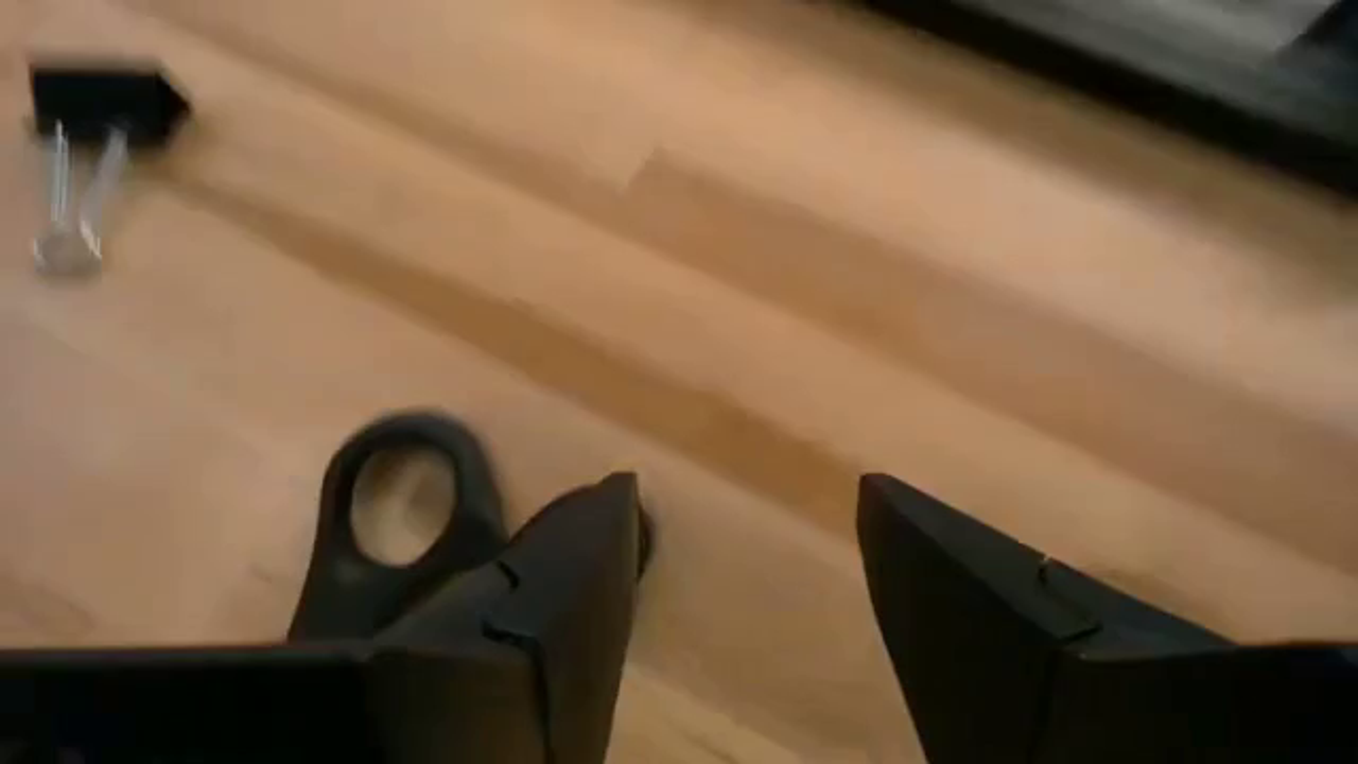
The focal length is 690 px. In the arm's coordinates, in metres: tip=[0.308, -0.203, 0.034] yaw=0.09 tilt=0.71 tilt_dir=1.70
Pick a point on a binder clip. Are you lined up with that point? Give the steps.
Binder clip: at (96, 105)
Where the gripper would land if it went straight down: (747, 540)
Offset right in the picture ≈ -0.168 m
Offset up in the picture ≈ 0.111 m
Picture right, in the arm's axes = (cos(yaw), sin(yaw)) = (cos(0.09), sin(0.09)) = (0.996, 0.090)
Picture up, in the arm's axes = (-sin(yaw), cos(yaw)) = (-0.090, 0.996)
Move = offset right × picture right + offset up × picture up = -0.168 × (0.996, 0.090) + 0.111 × (-0.090, 0.996) = (-0.177, 0.095) m
Goal = tip + move = (0.308, -0.203) + (-0.177, 0.095) = (0.131, -0.108) m
Length of the move = √((-0.177)² + 0.095²) = 0.201 m
Lined up (within 0.02 m)? 0.201 ≥ 0.02, so no
